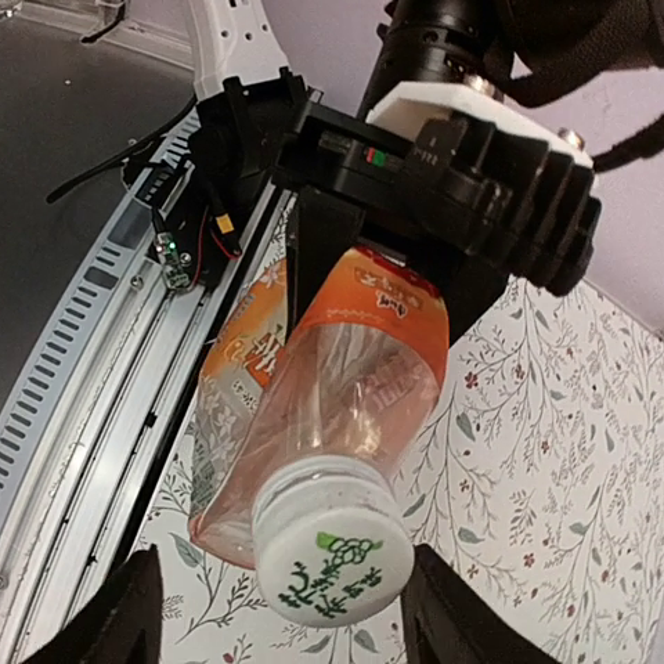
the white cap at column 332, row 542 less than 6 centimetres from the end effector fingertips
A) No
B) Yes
B) Yes
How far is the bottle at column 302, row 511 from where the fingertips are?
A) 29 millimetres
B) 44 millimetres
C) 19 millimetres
A) 29 millimetres
